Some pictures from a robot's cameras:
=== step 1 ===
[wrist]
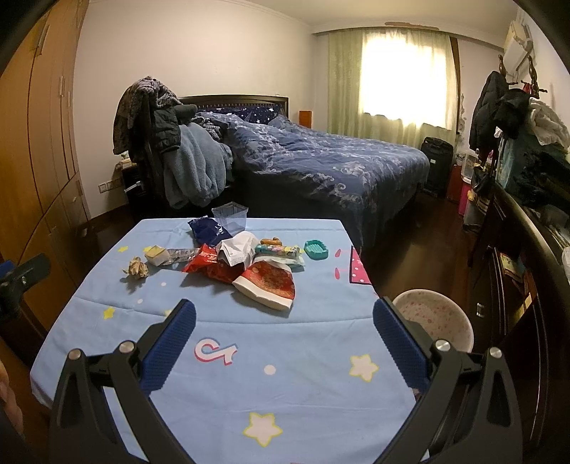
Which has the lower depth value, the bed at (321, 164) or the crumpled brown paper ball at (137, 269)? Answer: the crumpled brown paper ball
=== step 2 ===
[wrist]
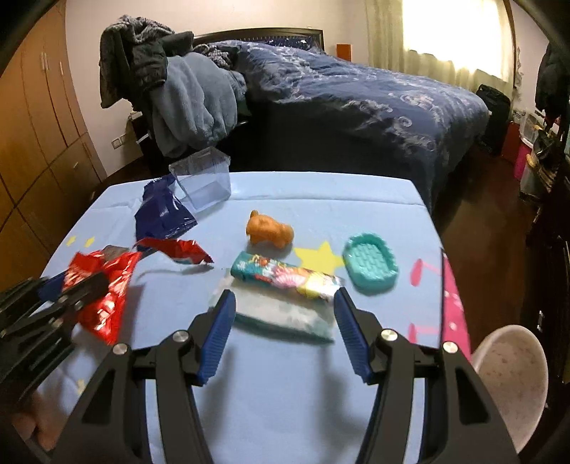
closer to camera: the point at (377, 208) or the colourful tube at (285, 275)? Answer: the colourful tube at (285, 275)
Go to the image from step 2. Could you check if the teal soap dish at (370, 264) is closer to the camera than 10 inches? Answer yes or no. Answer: yes
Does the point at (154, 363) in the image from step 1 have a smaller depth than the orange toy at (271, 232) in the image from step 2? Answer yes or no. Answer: yes
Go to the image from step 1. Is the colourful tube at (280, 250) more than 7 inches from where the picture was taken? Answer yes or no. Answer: yes
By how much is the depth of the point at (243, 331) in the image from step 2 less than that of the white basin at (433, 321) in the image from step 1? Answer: 11.4 inches
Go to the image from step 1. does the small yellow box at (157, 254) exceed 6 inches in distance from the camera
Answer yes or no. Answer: yes
